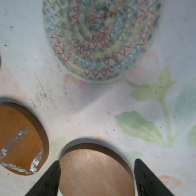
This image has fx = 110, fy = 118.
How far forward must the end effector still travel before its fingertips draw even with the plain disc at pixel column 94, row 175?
23 mm.
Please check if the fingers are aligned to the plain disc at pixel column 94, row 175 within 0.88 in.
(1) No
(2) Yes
1
